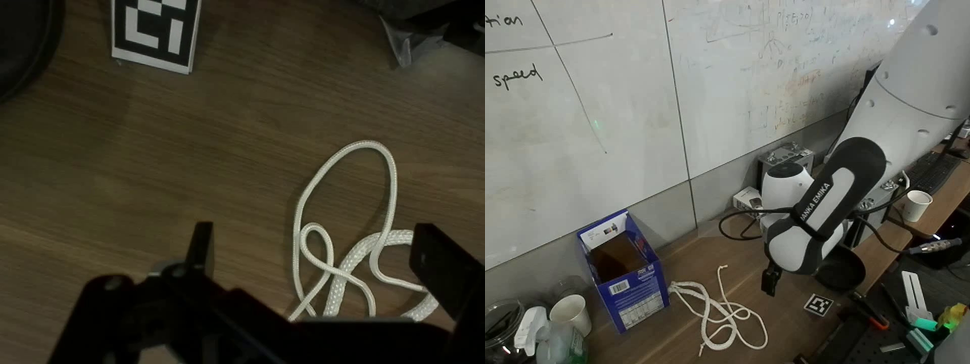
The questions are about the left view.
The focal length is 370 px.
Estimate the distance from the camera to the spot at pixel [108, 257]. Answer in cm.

35.6 cm

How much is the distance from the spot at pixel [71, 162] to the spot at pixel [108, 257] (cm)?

9.6 cm

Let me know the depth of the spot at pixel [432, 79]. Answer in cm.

31.3 cm

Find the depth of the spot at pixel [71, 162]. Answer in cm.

33.0 cm

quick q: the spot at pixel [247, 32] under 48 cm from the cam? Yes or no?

Yes

